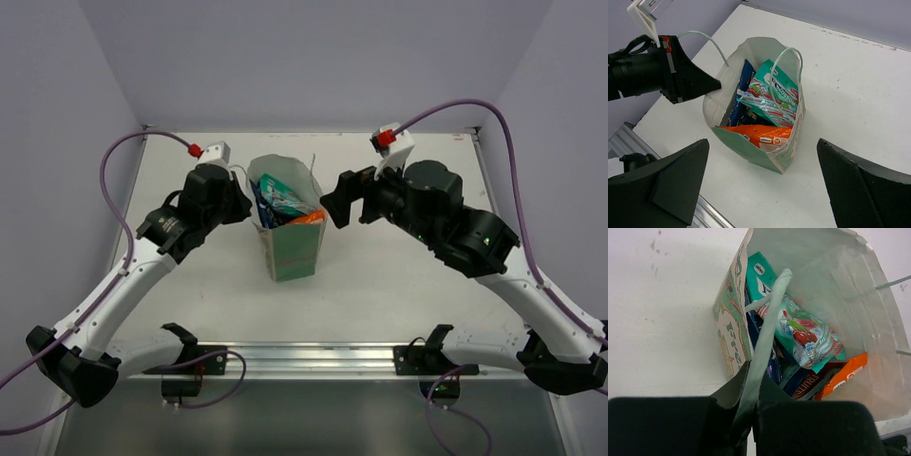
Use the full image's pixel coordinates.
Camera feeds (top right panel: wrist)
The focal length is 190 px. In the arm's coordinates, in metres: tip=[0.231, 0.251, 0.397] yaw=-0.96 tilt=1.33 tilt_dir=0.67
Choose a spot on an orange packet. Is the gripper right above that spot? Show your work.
Orange packet: pixel (757, 134)
Going straight down, the gripper lands at: (798, 185)
Offset right in the image ≈ -0.050 m
Offset up in the image ≈ 0.068 m
Image right, in the arm's axes = (cos(yaw), sin(yaw)) = (cos(-0.96), sin(-0.96)) = (0.574, -0.819)
Image up, in the arm's axes = (-sin(yaw), cos(yaw)) = (0.819, 0.574)
Move = offset right * image right + offset up * image up = -0.050 * (0.574, -0.819) + 0.068 * (0.819, 0.574) = (0.027, 0.080) m
Target = tip + move = (0.231, 0.251) + (0.027, 0.080) = (0.258, 0.331) m
Length of the move = sqrt(0.027^2 + 0.080^2) = 0.084 m
Lined up (within 0.02 m)? 0.084 >= 0.02, so no
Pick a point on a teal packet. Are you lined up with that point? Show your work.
Teal packet: pixel (775, 94)
Going straight down, the gripper lands at: (798, 185)
Offset right in the image ≈ -0.022 m
Offset up in the image ≈ 0.169 m
Image right, in the arm's axes = (cos(yaw), sin(yaw)) = (cos(-0.96), sin(-0.96)) = (0.574, -0.819)
Image up, in the arm's axes = (-sin(yaw), cos(yaw)) = (0.819, 0.574)
Move = offset right * image right + offset up * image up = -0.022 * (0.574, -0.819) + 0.169 * (0.819, 0.574) = (0.126, 0.115) m
Target = tip + move = (0.231, 0.251) + (0.126, 0.115) = (0.357, 0.366) m
Length of the move = sqrt(0.126^2 + 0.115^2) = 0.171 m
Lined up (within 0.02 m)? 0.171 >= 0.02, so no
